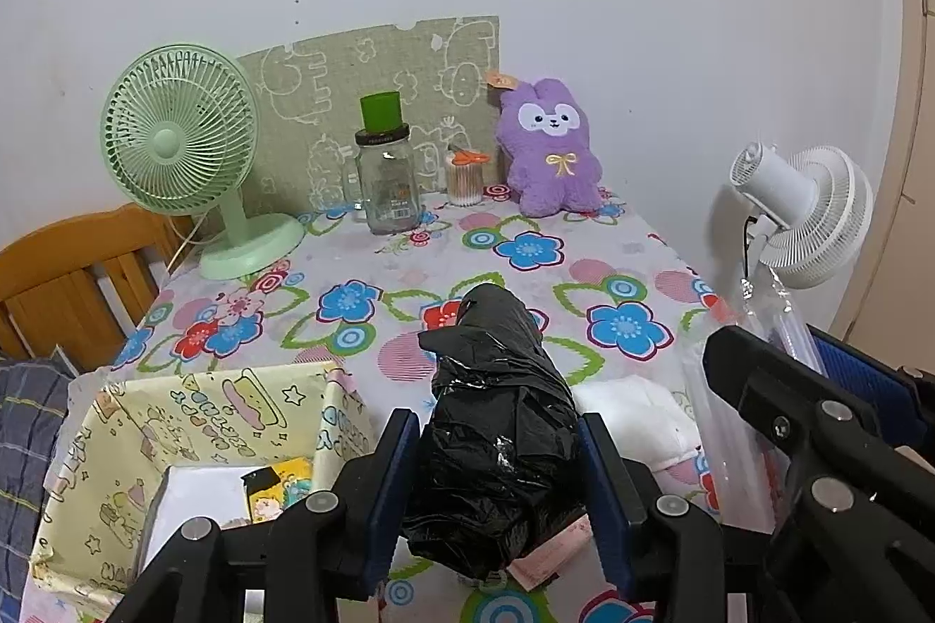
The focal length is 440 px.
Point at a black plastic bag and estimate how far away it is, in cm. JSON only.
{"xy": [497, 485], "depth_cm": 9.7}
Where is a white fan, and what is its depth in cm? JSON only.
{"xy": [814, 196], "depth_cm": 59.8}
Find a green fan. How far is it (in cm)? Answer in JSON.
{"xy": [180, 113], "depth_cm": 34.7}
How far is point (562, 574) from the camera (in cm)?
21.8
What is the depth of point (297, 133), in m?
0.599
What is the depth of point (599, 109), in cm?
66.7
